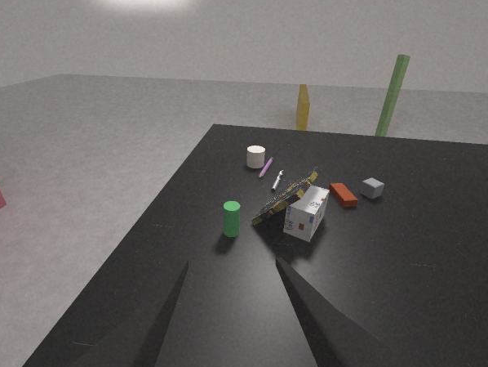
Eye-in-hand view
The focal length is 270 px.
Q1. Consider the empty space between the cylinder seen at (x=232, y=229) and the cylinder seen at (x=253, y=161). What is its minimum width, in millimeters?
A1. 183

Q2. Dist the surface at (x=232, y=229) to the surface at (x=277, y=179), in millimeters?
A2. 169

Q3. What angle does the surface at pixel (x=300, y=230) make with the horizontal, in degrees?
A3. 90

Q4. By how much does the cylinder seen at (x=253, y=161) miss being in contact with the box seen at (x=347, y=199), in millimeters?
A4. 136

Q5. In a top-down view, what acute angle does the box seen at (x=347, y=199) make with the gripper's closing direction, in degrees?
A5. 84

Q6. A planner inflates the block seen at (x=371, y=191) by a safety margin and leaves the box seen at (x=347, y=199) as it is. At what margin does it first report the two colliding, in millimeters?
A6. 25

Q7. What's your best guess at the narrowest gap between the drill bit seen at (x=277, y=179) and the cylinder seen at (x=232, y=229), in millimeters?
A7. 113

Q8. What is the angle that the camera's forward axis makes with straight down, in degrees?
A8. 59

